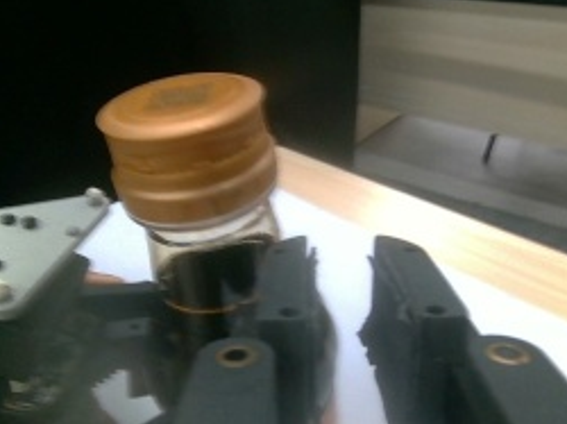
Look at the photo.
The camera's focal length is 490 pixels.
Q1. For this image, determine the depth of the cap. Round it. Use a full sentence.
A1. The cap is at a depth of 11 cm.

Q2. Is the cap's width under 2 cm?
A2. No

